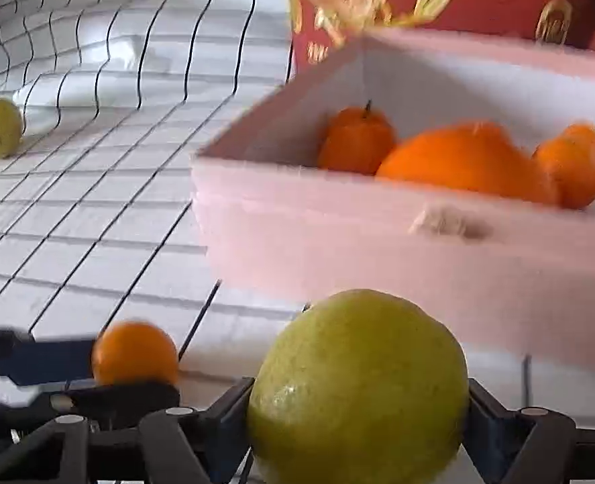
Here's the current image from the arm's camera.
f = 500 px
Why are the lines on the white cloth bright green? The lines on the cloth are actually black, not bright green.
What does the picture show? A gripper holds a round yellow-green fruit above a checked cloth, near a pink box of orange fruit and another small orange fruit.
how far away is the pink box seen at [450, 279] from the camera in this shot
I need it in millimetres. 173
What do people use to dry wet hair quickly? A hair dryer
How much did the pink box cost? The photo can't tell me its price.
